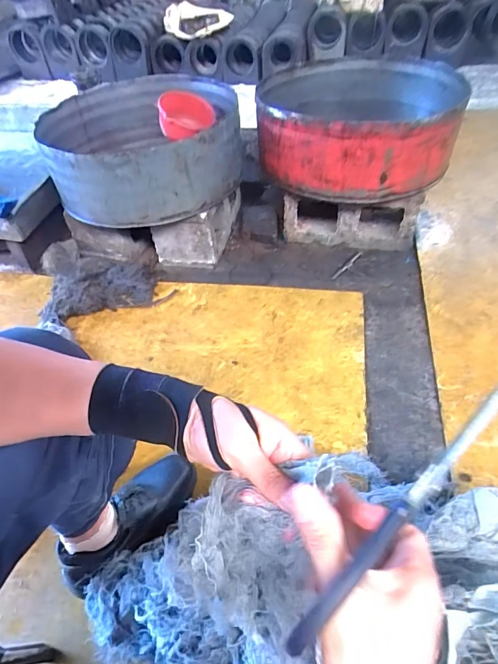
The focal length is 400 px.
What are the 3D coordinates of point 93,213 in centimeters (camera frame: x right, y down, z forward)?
(-40.6, -31.0, 105.7)

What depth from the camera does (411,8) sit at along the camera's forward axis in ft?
6.919

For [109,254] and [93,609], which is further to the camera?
[109,254]

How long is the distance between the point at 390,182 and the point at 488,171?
0.704 metres

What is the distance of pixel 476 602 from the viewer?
43.2 cm

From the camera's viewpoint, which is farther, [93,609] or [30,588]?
[30,588]

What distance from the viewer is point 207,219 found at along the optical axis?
1100 millimetres

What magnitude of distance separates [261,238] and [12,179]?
0.936 metres

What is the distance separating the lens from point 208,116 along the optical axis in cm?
124.7

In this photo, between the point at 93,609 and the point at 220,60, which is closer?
the point at 93,609

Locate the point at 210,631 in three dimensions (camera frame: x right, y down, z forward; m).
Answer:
(-0.054, 0.418, 0.563)

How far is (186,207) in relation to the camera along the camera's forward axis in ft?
3.441

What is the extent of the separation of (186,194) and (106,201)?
19.9cm

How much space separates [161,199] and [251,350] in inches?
16.88

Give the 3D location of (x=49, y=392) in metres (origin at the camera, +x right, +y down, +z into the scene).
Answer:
(-0.150, 0.046, 0.304)

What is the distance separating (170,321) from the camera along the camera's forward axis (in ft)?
3.492

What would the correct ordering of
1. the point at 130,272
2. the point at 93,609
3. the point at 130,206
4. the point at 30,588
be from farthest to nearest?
the point at 130,272 → the point at 130,206 → the point at 30,588 → the point at 93,609

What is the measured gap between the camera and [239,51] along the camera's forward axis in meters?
2.053

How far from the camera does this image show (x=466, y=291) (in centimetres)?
103.5

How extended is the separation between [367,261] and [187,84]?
774 millimetres

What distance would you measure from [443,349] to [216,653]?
733mm

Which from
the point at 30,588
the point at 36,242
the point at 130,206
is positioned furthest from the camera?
the point at 36,242

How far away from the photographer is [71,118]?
1288 millimetres
